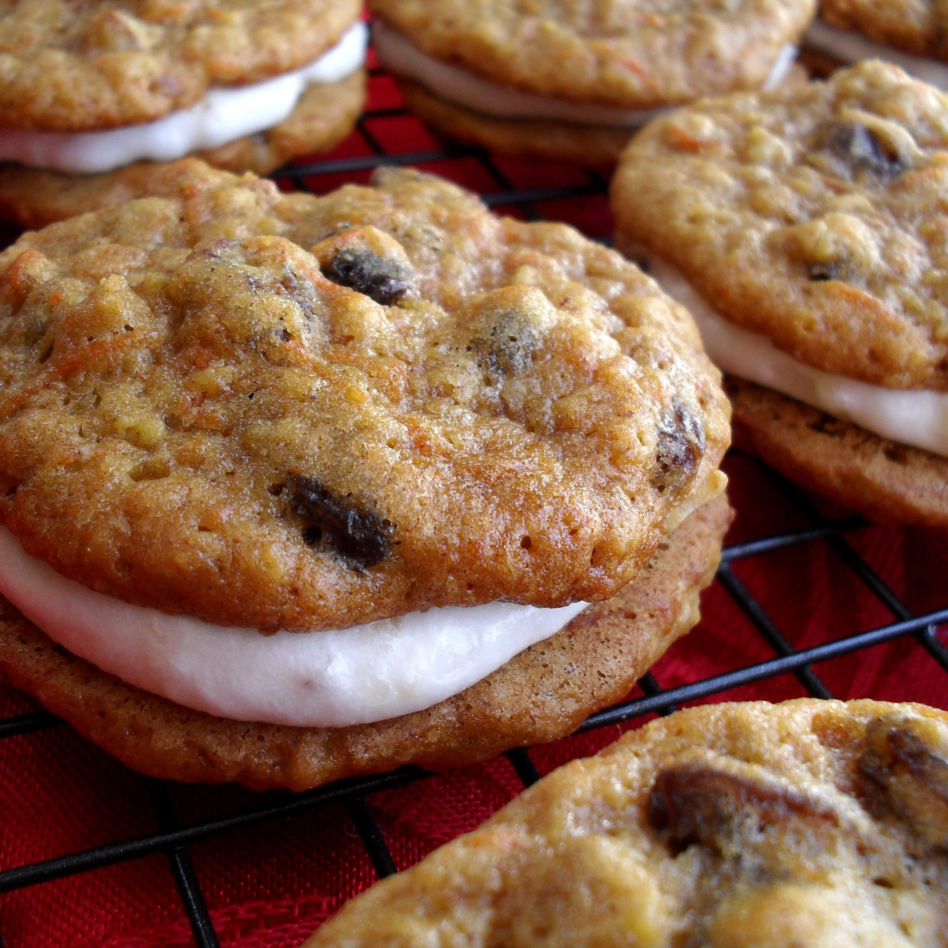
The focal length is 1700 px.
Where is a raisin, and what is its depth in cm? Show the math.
Location: (726, 803)
Edges: (650, 803), (837, 815)
Apparent size = √((837 − 650)² + (815 − 803)²) = 187 px
Actual size ≈ 1.4 cm
Depth = focal length × actual size / apparent size = 1700 × 1.4 / 187 = 12.7 cm
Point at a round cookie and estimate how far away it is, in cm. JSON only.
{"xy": [360, 747], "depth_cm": 15.1}
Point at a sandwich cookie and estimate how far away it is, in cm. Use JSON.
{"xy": [322, 478], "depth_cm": 14.5}
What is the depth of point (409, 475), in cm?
14.6
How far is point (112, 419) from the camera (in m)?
0.151
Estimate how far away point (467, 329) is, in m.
0.162
